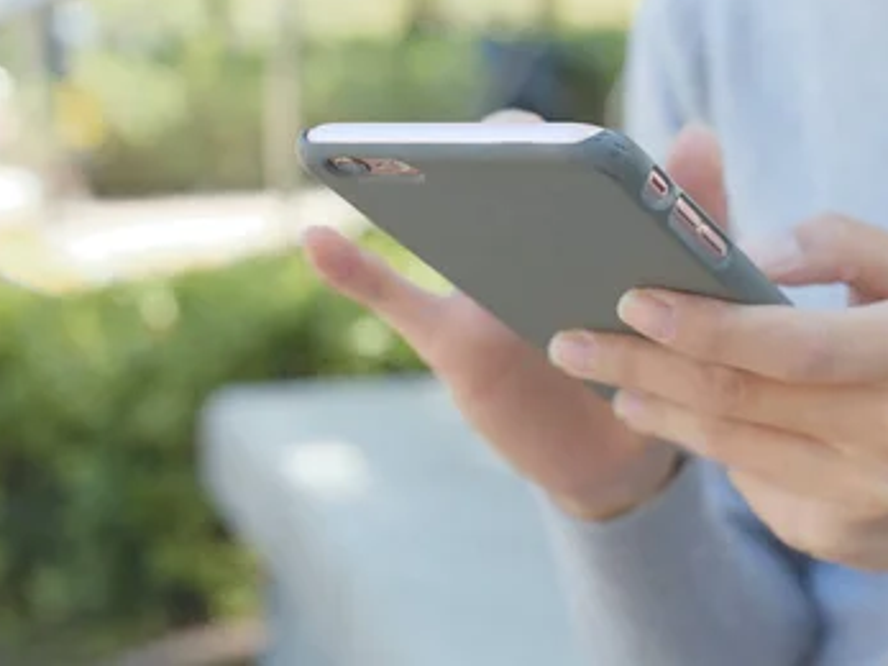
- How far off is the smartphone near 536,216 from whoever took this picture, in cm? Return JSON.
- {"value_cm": 66.2}
